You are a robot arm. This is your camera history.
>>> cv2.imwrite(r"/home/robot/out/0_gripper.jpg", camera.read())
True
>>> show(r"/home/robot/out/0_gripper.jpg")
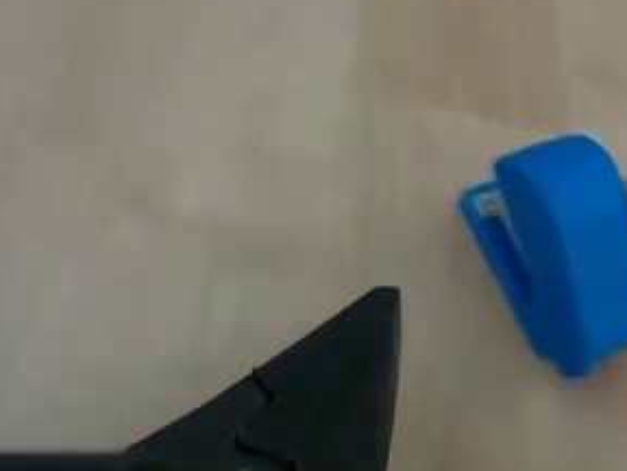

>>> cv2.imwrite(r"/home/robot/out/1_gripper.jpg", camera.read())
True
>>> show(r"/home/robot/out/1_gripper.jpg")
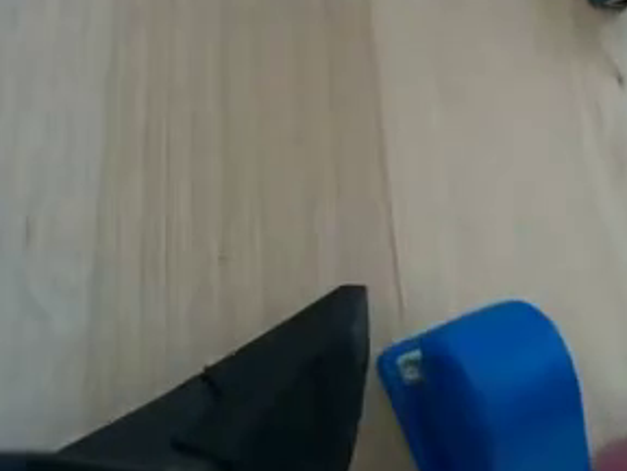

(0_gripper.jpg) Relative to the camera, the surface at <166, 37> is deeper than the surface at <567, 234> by 1.1 inches.
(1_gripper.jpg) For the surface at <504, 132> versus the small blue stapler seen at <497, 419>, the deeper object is the surface at <504, 132>.
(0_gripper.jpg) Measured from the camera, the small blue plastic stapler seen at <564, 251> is 4.1 inches away.
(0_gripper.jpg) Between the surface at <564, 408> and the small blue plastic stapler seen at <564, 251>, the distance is 1.2 inches.
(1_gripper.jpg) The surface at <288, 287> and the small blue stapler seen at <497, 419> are 1.6 inches apart.
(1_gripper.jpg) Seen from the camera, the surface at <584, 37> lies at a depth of 6.2 inches.
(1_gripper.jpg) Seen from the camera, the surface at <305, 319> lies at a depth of 3.7 inches.
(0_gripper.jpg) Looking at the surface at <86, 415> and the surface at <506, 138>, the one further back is the surface at <506, 138>.
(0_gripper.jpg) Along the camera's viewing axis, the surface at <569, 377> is 4.4 inches out.
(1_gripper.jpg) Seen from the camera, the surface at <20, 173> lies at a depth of 4.2 inches.
